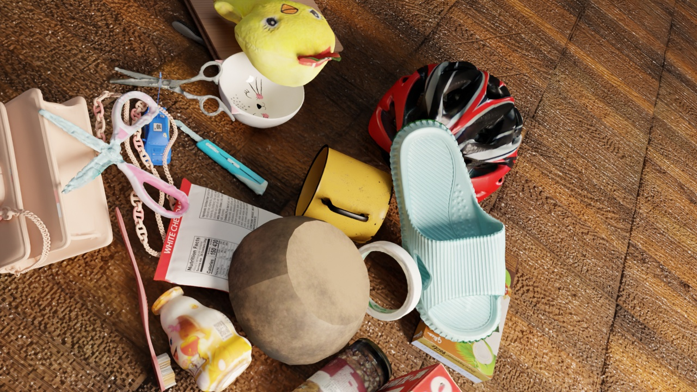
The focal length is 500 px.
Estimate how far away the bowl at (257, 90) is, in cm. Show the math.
Endpoints: (220, 65), (299, 109)
True size ≈ 12.3 cm
Size in the image = √((299 - 220)² + (109 - 65)²) = 90 px
Distance from the camera = focal length · true size / size in the image = 500 · 12.3 / 90 = 68.3 cm
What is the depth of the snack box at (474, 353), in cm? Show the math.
Endpoints: (507, 270), (481, 381)
True size ≈ 15.2 cm
Size in the image = √((507 - 481)² + (381 - 270)²) = 114 px
Distance from the camera = focal length · true size / size in the image = 500 · 15.2 / 114 = 66.7 cm
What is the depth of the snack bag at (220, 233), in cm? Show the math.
Endpoints: (222, 193), (185, 285)
True size ≈ 11.2 cm
Size in the image = √((222 - 185)² + (285 - 193)²) = 99 px
Distance from the camera = focal length · true size / size in the image = 500 · 11.2 / 99 = 56.6 cm
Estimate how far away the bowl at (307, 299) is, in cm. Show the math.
Endpoints: (299, 216), (299, 364)
True size ≈ 16.0 cm
Size in the image = 364 - 216 = 148 px
Distance from the camera = focal length · true size / size in the image = 500 · 16.0 / 148 = 54.1 cm
